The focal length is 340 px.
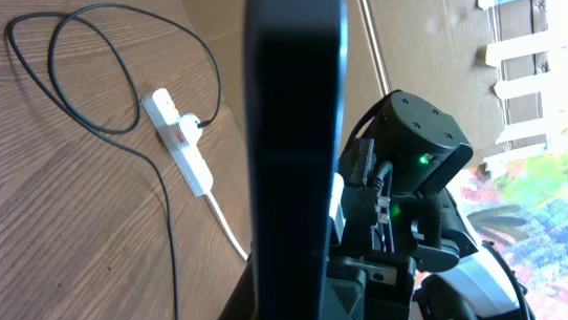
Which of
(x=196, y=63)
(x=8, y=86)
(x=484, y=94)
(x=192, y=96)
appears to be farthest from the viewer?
(x=484, y=94)

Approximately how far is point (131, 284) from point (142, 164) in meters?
0.178

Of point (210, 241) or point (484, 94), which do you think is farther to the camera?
point (484, 94)

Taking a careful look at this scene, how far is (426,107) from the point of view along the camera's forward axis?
23.8cm

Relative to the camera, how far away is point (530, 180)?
1.037 metres

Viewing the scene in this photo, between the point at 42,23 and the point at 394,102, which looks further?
the point at 42,23

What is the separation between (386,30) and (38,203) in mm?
822

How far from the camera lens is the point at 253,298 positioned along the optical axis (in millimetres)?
72

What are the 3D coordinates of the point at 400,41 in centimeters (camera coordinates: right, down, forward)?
(30.7, -31.1, 87.7)

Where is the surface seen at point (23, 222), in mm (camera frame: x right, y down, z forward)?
(-245, 59, 326)

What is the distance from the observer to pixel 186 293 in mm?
535

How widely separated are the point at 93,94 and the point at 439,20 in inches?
31.78

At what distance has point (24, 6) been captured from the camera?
1.309 feet

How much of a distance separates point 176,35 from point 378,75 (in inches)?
20.72

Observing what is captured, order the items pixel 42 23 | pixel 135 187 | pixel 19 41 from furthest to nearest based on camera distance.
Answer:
1. pixel 135 187
2. pixel 42 23
3. pixel 19 41

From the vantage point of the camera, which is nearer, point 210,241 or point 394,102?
point 394,102

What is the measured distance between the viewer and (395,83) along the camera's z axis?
3.040 ft

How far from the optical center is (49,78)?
404 mm

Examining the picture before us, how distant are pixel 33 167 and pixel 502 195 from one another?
1.196 m

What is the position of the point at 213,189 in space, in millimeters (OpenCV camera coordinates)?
(-150, 62, 734)

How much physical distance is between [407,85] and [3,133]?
87.1cm

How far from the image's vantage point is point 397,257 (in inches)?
7.96

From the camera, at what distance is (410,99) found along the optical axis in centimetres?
23.6
